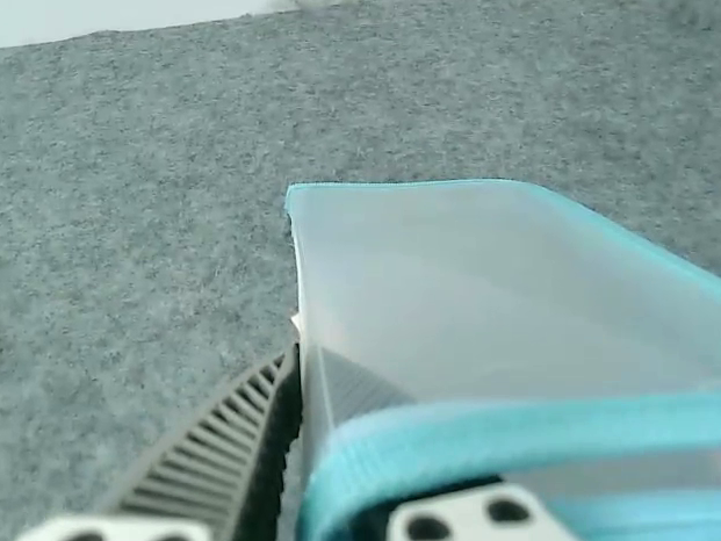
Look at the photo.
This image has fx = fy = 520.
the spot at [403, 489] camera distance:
0.085m
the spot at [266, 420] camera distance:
0.104m
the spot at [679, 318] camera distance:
0.216m
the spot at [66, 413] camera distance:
0.228m
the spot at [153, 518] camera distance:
0.077m
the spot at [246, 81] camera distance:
0.362m
